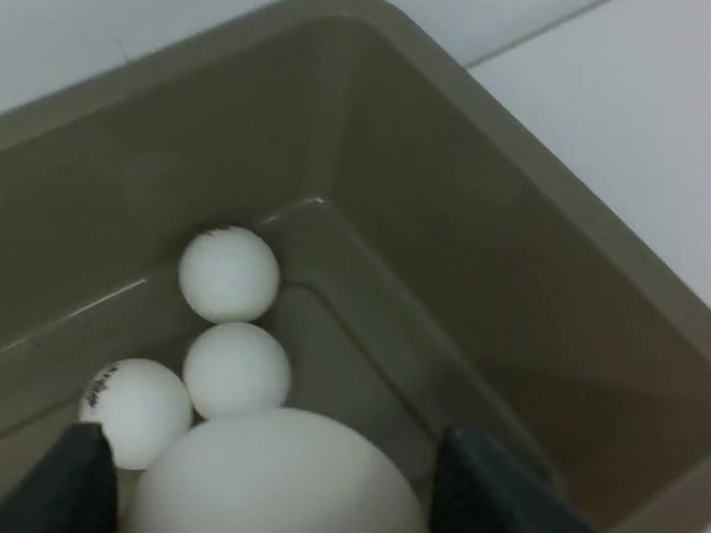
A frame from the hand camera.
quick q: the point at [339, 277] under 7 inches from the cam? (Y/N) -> N
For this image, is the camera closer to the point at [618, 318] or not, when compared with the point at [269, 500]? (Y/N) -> N
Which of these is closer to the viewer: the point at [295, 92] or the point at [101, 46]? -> the point at [101, 46]
